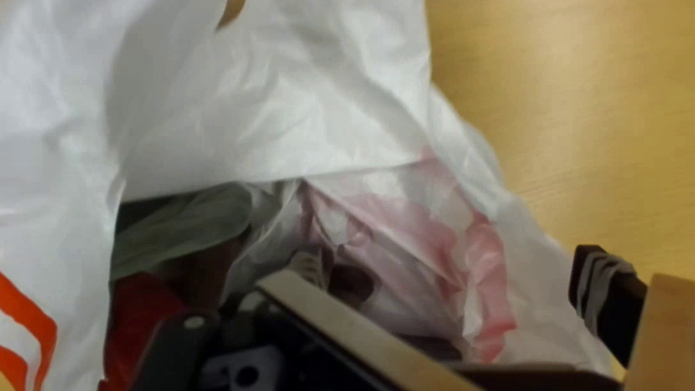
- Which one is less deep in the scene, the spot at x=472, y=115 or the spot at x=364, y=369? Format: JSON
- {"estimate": "spot at x=364, y=369"}
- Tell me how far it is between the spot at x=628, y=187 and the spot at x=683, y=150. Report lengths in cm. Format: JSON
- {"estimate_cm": 4.6}
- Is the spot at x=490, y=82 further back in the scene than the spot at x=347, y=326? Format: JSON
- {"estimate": true}
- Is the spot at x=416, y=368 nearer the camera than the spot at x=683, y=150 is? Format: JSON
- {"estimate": true}
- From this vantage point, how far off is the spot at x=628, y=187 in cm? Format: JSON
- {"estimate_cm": 34.7}
